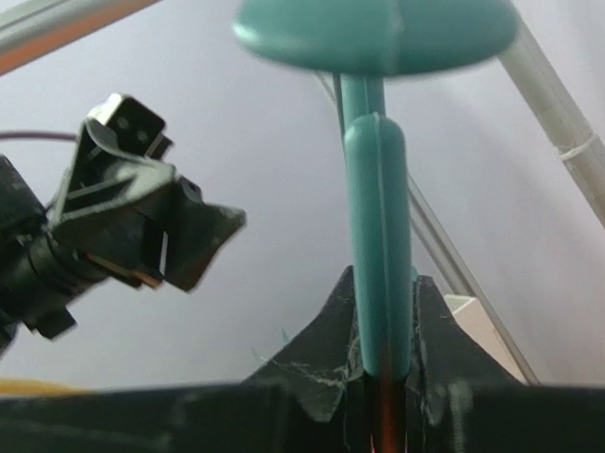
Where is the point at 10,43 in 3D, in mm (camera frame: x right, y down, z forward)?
(-108, -69, 247)

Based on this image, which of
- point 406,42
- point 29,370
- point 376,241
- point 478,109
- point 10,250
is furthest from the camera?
point 29,370

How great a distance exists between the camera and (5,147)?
82.6 centimetres

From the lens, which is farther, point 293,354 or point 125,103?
point 125,103

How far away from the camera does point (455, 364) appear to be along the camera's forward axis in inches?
3.44

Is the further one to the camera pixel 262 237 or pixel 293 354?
pixel 262 237

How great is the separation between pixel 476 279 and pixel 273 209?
299 millimetres

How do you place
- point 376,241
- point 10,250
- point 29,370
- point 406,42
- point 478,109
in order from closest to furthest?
1. point 406,42
2. point 376,241
3. point 10,250
4. point 478,109
5. point 29,370

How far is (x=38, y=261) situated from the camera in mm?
463

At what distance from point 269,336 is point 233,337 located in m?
0.047

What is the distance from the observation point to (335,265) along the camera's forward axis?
86.7cm

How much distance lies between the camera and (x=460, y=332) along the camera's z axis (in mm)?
102

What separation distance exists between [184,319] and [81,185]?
444 millimetres

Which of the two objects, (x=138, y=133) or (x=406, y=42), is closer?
(x=406, y=42)

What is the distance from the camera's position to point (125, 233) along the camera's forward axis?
0.436m

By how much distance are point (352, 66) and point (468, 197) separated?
0.657 meters

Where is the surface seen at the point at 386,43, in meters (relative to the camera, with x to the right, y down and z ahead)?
(0.009, -0.019, 0.062)

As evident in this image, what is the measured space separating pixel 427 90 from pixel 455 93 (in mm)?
69

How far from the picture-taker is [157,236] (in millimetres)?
447

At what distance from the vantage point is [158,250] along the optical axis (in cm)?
44.5

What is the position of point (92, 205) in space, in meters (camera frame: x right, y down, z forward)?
(-0.128, -0.014, 0.406)

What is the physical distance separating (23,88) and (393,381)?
843 mm

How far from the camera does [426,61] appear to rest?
0.206ft
